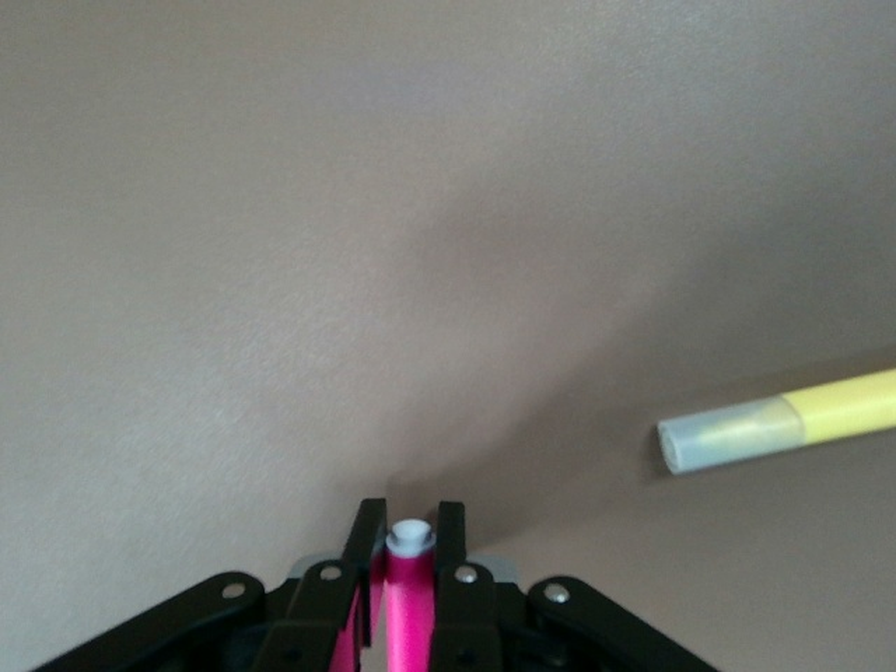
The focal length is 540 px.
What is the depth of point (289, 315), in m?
0.165
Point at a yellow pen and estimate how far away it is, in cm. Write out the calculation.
Location: (783, 420)
Endpoints: (774, 395), (786, 450)
Size in pixels = sqrt((786 - 774)^2 + (450 - 395)^2) = 56 px
Physical size: about 1.6 cm
Depth = focal length * physical size / size in pixels = 540 * 1.6 / 56 = 15.4 cm
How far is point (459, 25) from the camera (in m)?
0.157
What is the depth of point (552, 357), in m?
0.163
